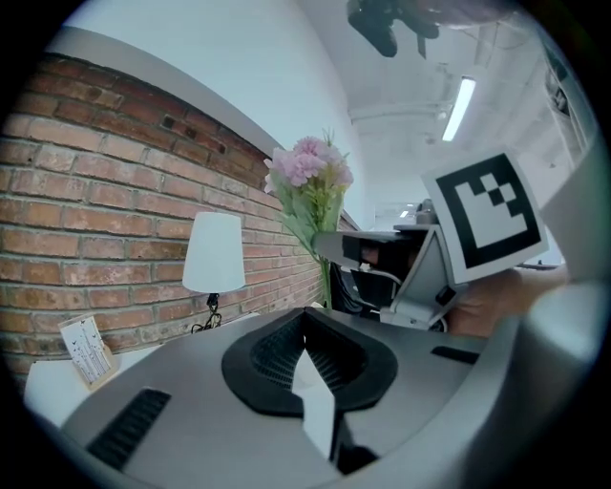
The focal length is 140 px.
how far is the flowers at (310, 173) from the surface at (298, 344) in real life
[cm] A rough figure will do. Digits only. 16
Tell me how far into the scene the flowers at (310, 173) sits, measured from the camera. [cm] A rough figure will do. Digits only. 14
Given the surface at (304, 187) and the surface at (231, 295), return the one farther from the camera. surface at (231, 295)
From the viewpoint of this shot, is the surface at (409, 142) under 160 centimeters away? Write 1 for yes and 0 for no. 0
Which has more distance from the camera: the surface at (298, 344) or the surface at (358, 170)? surface at (358, 170)
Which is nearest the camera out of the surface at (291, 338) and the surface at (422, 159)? surface at (291, 338)
